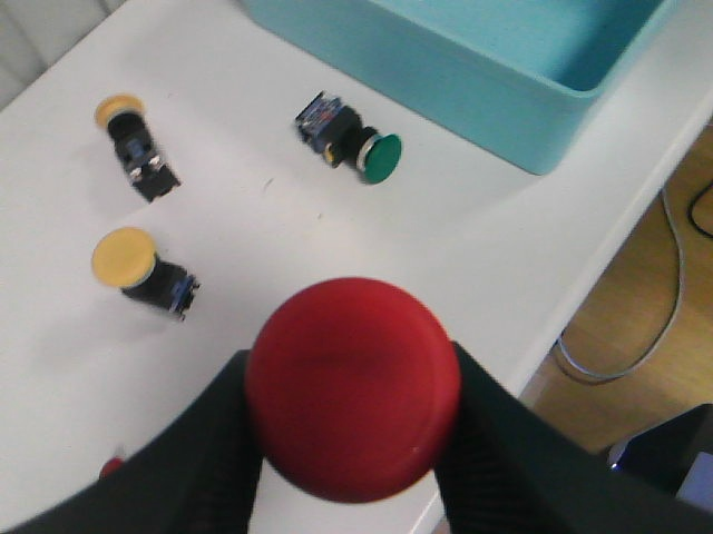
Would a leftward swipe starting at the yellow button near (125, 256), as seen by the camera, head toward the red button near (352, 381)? no
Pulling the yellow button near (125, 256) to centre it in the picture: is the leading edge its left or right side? right
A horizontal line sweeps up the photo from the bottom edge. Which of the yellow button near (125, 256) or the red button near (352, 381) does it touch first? the red button
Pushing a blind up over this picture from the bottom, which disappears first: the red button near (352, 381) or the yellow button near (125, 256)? the red button
